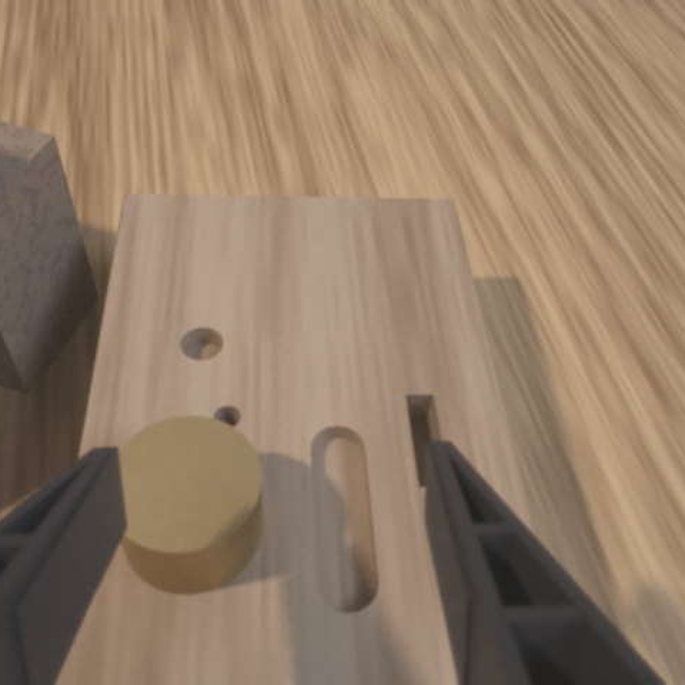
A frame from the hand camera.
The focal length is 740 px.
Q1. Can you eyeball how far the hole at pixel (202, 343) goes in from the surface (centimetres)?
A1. ~0.6 cm

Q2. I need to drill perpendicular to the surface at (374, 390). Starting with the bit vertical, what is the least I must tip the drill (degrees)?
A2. ~0 deg

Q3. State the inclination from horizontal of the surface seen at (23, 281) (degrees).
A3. ~90 deg

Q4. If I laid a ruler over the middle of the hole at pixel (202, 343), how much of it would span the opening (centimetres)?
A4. ~1.0 cm

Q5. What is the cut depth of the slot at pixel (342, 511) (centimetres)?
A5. ~0.5 cm

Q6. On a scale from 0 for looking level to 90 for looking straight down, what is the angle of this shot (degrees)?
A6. ~51 deg

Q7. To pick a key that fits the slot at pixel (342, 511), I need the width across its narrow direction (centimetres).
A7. ~1.2 cm

